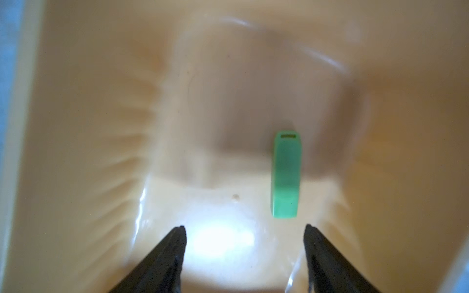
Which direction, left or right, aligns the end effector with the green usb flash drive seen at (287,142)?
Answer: right
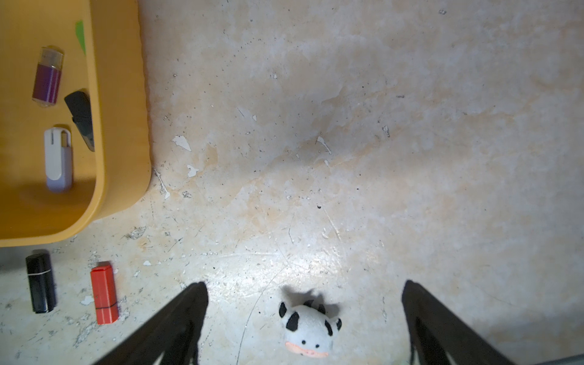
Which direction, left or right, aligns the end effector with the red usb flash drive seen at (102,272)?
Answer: left
